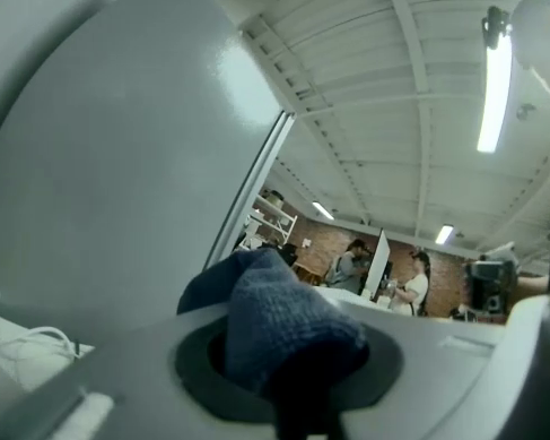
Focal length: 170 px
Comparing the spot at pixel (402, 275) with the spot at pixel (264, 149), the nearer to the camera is the spot at pixel (264, 149).
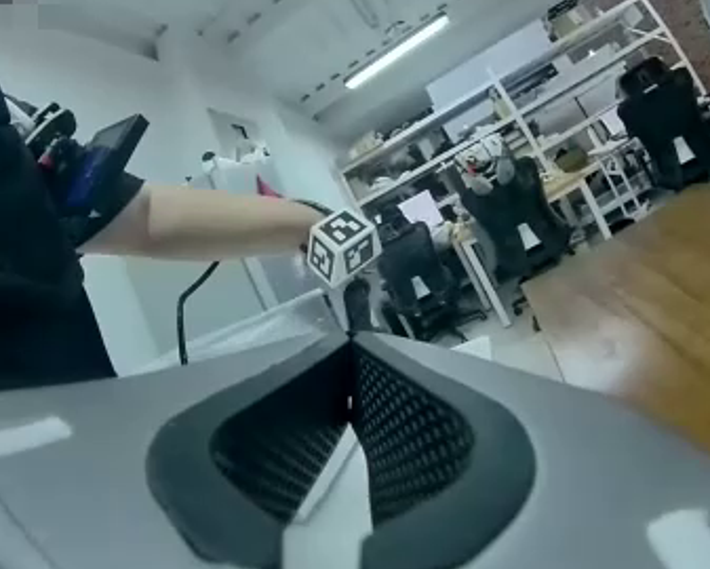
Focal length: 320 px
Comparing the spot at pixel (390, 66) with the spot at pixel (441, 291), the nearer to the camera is the spot at pixel (441, 291).
